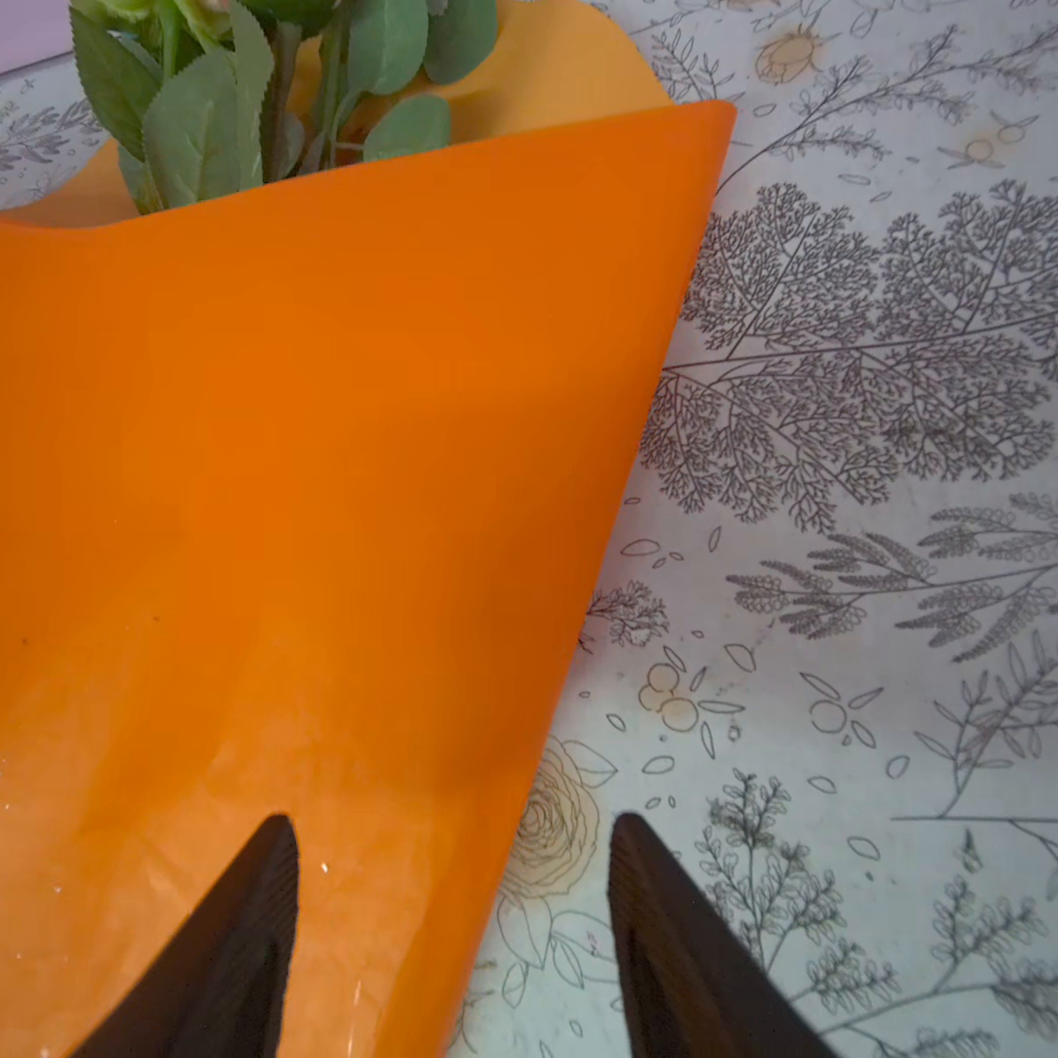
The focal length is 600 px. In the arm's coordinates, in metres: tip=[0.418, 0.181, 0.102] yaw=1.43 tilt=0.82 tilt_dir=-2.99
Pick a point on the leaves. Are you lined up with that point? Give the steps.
Leaves: at (246, 113)
Where the gripper would land if lowered vertically: (531, 794)
Error right in the picture ≈ -0.074 m
Error up in the picture ≈ 0.197 m
Picture right, in the arm's axes = (cos(yaw), sin(yaw)) = (cos(1.43), sin(1.43)) = (0.140, 0.990)
Picture up, in the arm's axes = (-sin(yaw), cos(yaw)) = (-0.990, 0.140)
Move = error right × picture right + error up × picture up = -0.074 × (0.140, 0.990) + 0.197 × (-0.990, 0.140) = (-0.205, -0.046) m
Goal = tip + move = (0.418, 0.181) + (-0.205, -0.046) = (0.213, 0.135) m
Length of the move = √((-0.205)² + (-0.046)²) = 0.210 m
Lined up (within 0.02 m)? 0.210 ≥ 0.02, so no
